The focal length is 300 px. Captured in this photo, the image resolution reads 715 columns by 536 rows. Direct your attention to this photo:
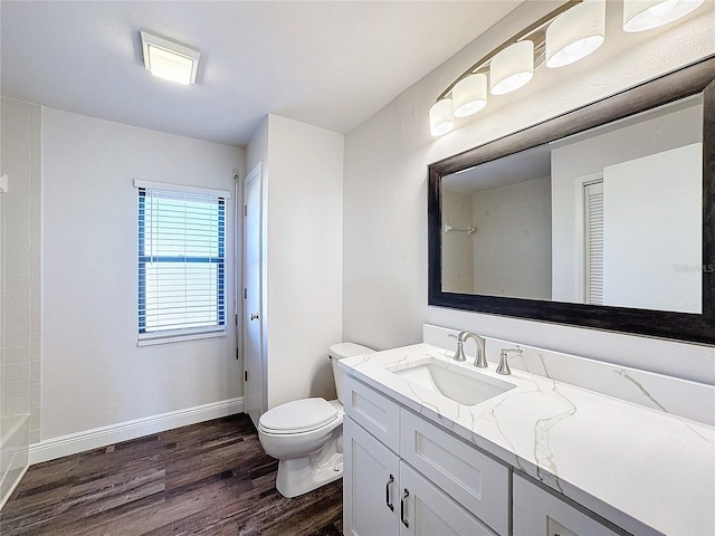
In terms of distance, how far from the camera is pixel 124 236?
232 centimetres

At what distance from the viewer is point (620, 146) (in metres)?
1.00

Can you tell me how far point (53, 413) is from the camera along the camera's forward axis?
6.83 ft

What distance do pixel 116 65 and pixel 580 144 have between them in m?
2.24

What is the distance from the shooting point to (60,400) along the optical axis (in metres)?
2.11

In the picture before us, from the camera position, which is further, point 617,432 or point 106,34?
point 106,34

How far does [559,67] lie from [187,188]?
2.58 metres

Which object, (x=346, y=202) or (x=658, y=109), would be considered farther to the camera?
(x=346, y=202)

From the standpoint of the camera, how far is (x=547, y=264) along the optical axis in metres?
1.21

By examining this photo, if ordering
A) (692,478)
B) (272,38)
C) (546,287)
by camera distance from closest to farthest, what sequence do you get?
(692,478), (546,287), (272,38)

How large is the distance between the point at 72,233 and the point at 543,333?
2.95 metres

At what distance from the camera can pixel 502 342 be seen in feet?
4.27

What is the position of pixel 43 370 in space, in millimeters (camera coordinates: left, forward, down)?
(2132, 2061, 693)

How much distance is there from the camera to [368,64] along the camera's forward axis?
1.62m

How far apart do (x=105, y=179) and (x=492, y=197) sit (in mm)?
2649

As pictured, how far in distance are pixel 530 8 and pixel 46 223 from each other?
302cm

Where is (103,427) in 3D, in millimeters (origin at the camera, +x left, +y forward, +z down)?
(1868, 2234, 1170)

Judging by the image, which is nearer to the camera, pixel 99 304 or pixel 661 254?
pixel 661 254

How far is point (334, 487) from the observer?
1813mm

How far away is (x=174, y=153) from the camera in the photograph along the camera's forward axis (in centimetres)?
250

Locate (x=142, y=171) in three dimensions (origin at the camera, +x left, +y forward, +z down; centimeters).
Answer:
(168, 238, -76)

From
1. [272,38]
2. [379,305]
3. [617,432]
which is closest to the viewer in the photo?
[617,432]

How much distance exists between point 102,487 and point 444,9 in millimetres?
3081
